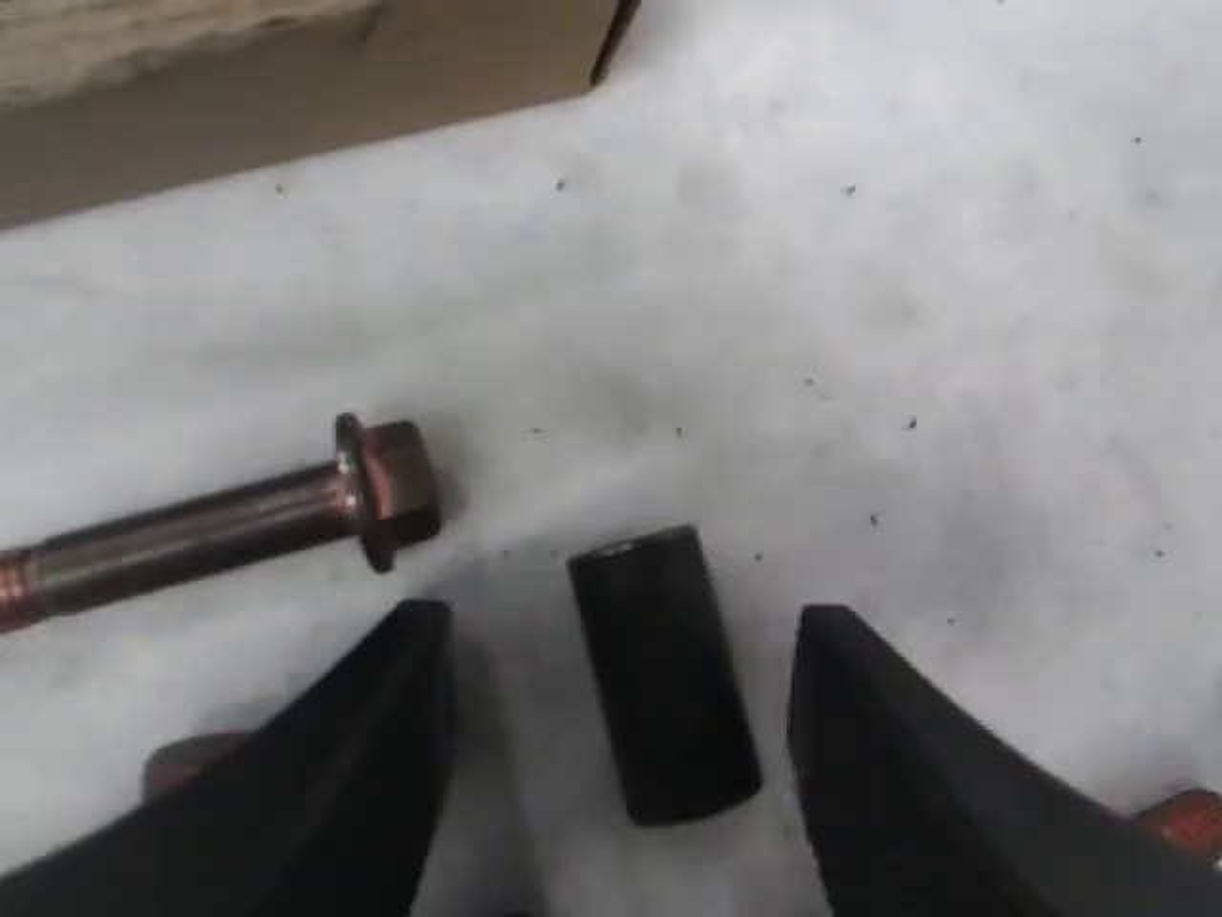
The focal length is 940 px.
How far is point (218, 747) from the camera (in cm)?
11.2
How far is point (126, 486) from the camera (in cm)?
12.7
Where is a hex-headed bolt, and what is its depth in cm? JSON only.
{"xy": [212, 526], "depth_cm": 11.8}
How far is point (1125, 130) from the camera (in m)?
0.166
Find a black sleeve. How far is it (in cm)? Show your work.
Position in the image: (667, 673)
Opposite edges: (631, 540), (701, 818)
Span in pixels = sqrt((701 - 631)^2 + (818 - 540)^2) = 287 px
True span ≈ 3.7 cm
Distance from the camera = focal length * true span / span in pixels = 940 * 3.7 / 287 = 12.1 cm
